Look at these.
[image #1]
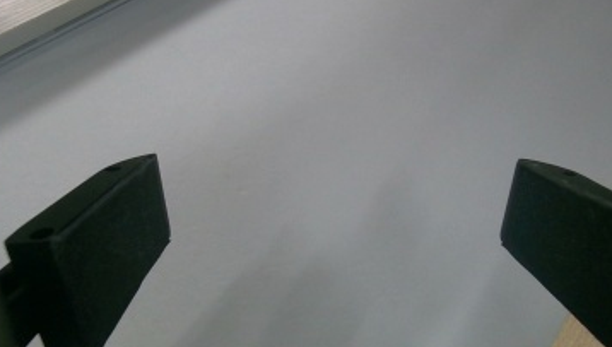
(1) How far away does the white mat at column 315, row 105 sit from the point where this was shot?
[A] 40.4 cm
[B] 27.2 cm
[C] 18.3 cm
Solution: C
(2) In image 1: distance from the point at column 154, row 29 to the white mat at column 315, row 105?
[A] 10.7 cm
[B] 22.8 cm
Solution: A
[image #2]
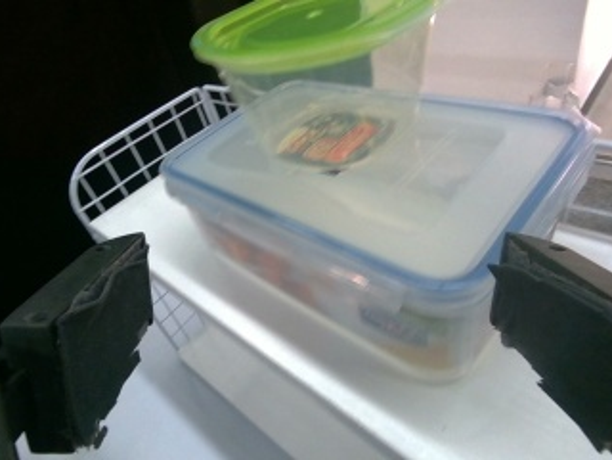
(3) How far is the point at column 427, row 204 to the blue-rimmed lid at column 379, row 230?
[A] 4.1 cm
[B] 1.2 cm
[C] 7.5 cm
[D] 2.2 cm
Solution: D
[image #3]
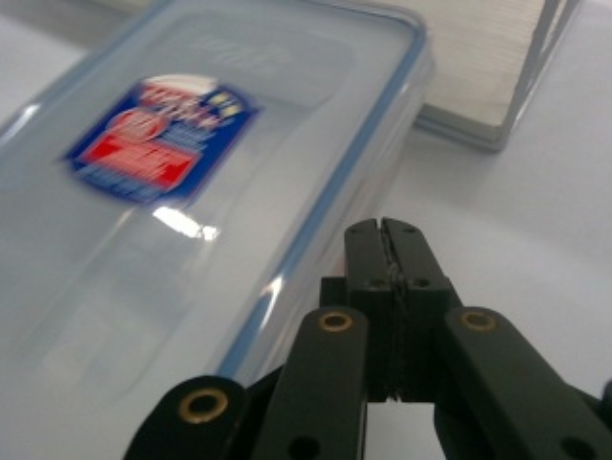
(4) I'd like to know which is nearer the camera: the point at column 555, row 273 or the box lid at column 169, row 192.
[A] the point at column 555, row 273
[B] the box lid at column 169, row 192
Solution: B
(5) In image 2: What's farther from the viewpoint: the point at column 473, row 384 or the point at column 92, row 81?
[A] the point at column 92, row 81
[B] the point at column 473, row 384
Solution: A
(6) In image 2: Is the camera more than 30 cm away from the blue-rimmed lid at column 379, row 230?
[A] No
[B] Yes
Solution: A
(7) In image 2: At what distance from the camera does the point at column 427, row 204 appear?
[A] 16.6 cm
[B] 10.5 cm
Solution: A
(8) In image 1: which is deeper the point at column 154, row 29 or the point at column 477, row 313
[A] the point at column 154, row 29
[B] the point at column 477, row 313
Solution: A
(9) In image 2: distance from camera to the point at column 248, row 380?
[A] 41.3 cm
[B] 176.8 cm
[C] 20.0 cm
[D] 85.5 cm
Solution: A
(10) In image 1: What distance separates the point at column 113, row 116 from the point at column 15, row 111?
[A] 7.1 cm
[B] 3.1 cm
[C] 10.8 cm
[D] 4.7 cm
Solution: D
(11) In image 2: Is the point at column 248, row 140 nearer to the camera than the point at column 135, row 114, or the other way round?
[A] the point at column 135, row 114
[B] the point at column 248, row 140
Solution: B
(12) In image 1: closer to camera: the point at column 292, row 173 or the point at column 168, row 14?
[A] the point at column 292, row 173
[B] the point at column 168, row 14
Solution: A
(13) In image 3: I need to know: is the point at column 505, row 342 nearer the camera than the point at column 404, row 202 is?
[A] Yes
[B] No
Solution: A
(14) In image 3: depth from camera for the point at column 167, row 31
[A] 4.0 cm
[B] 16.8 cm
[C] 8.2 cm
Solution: B
